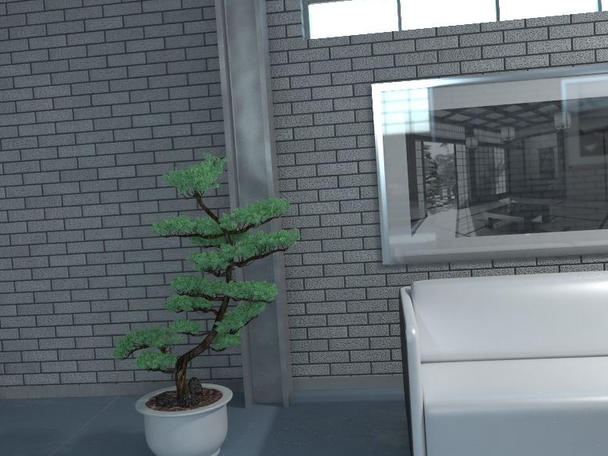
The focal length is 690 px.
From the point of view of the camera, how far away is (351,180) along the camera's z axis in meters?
3.91

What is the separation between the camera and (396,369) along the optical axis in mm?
3966

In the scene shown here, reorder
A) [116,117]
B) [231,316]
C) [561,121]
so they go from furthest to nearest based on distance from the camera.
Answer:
[116,117], [561,121], [231,316]

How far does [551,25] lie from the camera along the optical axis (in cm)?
372

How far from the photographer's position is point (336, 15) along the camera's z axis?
13.2ft

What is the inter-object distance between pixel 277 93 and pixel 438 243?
1241 millimetres

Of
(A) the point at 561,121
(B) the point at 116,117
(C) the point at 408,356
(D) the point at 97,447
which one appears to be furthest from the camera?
(B) the point at 116,117

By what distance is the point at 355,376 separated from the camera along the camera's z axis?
4.00m

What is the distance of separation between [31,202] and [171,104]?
1.04 m

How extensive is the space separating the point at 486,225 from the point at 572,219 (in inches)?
18.0

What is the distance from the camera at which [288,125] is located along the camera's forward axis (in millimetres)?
3919

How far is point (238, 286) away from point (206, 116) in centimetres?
144

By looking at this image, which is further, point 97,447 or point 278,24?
point 278,24

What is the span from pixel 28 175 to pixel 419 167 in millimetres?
2309

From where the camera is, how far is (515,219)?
3.81 metres

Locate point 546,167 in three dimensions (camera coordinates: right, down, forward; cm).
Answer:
(131, -33, 377)

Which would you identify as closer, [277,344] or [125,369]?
[277,344]

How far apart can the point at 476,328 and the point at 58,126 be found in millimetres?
2648

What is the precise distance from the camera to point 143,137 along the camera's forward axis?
402 cm

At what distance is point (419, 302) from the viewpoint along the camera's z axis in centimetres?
317

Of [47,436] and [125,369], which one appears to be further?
[125,369]

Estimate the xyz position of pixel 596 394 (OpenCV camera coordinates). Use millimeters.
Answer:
(1061, 602, 2528)

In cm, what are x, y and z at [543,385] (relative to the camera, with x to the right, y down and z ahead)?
(91, 60, 265)
